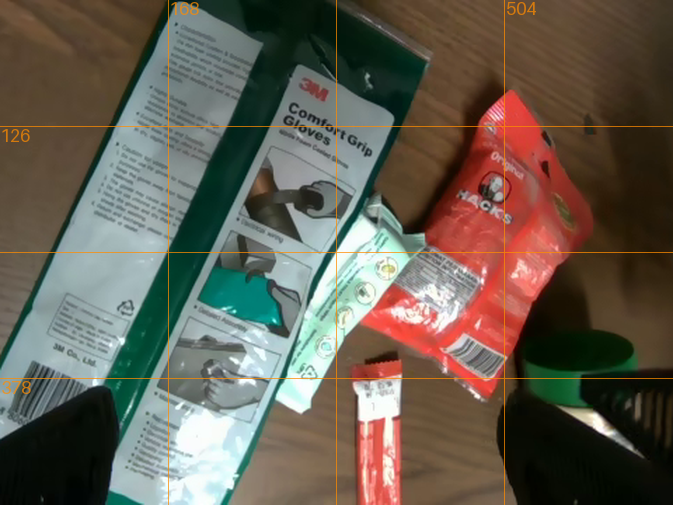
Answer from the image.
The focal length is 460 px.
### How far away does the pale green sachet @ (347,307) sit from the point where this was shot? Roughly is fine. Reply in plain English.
Approximately 0.26 metres.

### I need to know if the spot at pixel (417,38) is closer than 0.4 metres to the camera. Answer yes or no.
yes

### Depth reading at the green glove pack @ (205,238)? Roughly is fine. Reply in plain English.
It's about 0.22 metres away.

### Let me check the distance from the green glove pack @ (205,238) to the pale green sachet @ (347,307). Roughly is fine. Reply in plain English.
They're about 0.09 metres apart.

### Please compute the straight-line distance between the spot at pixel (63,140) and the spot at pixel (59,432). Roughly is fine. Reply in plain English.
About 0.19 metres apart.

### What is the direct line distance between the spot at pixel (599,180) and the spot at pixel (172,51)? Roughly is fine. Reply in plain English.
About 0.30 metres.

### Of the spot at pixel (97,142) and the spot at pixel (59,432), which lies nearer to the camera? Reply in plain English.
The closer one is the spot at pixel (59,432).

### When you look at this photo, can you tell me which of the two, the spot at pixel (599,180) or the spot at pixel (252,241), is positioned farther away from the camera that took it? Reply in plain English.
The more distant is the spot at pixel (599,180).

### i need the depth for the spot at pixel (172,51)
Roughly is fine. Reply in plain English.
Approximately 0.23 metres.

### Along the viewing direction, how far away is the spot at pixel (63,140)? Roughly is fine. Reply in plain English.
The depth is 0.22 metres.

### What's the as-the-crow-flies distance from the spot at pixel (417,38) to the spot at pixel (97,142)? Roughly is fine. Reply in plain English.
Close to 0.20 metres.

